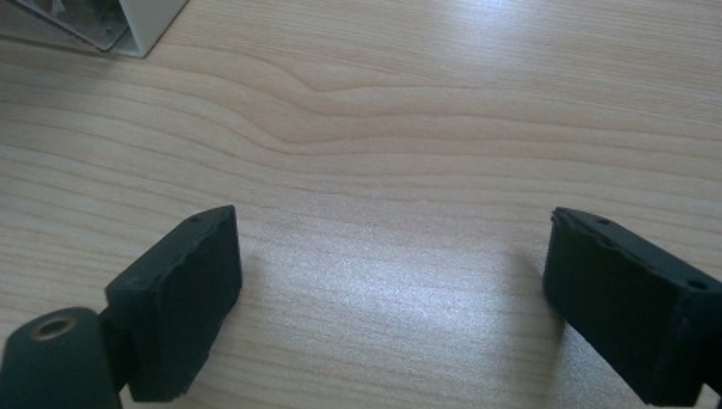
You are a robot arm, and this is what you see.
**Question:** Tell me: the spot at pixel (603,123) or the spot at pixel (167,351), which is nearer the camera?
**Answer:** spot at pixel (167,351)

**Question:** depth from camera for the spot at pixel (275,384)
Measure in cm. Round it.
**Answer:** 10

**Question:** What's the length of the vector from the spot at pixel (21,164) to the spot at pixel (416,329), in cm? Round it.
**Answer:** 14

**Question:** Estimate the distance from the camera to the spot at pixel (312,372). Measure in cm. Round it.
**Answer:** 10

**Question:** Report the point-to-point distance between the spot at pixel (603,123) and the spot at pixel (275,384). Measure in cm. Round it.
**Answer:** 14

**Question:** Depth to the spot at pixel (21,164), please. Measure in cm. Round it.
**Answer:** 12

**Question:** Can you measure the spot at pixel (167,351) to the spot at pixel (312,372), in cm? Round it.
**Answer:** 4

